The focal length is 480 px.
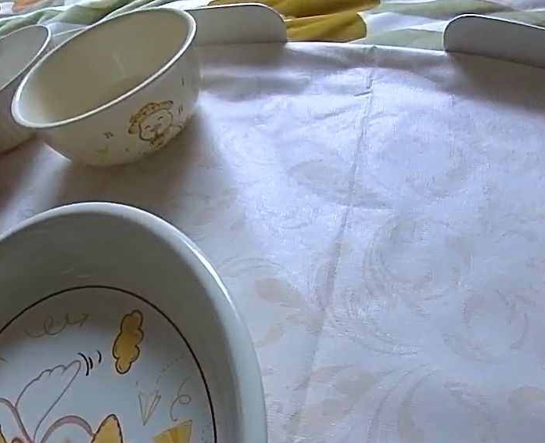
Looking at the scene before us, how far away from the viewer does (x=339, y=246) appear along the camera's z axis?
0.725 ft

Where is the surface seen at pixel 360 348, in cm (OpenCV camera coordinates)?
(3.7, 5.1, 19.0)

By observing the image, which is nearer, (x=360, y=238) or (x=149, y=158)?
(x=360, y=238)

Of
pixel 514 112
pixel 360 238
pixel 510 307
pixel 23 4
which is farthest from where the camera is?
pixel 23 4

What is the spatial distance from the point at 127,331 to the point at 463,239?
0.154 meters

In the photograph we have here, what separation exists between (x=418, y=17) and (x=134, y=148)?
21.73 inches

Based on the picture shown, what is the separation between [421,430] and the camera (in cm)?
16.5

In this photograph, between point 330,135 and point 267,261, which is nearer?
point 267,261

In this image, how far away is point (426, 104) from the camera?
0.269 meters

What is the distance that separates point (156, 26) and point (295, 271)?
18.5 cm

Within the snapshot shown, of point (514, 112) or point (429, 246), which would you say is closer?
point (429, 246)

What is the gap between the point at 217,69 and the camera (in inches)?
12.59

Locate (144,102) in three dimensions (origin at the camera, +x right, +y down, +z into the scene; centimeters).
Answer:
(-6.3, -6.4, 23.8)

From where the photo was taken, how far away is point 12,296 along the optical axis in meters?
0.169

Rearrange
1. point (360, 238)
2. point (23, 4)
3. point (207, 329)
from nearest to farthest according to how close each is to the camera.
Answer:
point (207, 329)
point (360, 238)
point (23, 4)

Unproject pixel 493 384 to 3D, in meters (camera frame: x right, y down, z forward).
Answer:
(0.091, 0.059, 0.171)

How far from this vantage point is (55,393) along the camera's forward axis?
0.149 meters

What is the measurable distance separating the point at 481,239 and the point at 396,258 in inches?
1.70

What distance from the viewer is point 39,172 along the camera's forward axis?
30.6cm

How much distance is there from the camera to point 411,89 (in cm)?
27.8

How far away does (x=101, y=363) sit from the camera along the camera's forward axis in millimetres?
150

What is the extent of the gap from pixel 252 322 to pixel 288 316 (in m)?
0.016

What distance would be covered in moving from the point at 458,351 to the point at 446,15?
0.619 metres
